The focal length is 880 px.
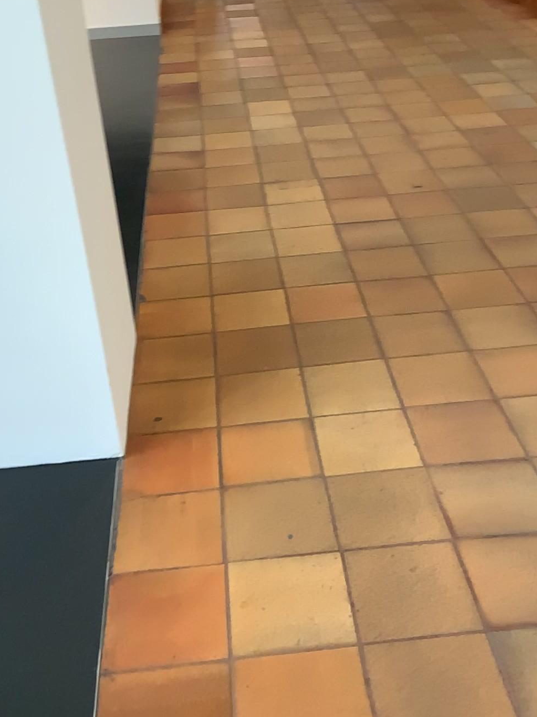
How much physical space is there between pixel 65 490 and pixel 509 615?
3.53 ft

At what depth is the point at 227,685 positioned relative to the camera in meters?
1.68

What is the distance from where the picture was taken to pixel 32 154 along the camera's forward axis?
1.82m

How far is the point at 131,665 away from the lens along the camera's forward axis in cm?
173

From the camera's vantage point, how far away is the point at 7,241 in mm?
1895

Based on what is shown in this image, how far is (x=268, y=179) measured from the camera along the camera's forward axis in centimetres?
388

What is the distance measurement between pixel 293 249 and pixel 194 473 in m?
1.29

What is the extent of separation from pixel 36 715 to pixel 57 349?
2.57 ft

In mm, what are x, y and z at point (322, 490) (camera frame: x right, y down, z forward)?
(130, 315, 2130)

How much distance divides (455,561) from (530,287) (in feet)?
4.28

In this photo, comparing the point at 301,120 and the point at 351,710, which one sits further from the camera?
the point at 301,120

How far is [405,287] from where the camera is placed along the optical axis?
9.75 ft

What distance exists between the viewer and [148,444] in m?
2.32

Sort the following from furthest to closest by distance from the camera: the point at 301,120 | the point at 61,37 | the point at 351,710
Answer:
1. the point at 301,120
2. the point at 61,37
3. the point at 351,710

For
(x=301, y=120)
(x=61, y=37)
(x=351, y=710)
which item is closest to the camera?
(x=351, y=710)

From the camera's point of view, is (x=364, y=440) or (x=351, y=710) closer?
(x=351, y=710)

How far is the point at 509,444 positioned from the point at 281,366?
710mm

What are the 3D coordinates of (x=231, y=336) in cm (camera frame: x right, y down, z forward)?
(-12, -7, 276)

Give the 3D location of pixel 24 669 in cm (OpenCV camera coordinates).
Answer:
(-47, 60, 174)

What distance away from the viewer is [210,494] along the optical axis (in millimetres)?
2143

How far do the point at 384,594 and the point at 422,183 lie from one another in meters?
2.33

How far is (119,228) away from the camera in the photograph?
3.46 metres
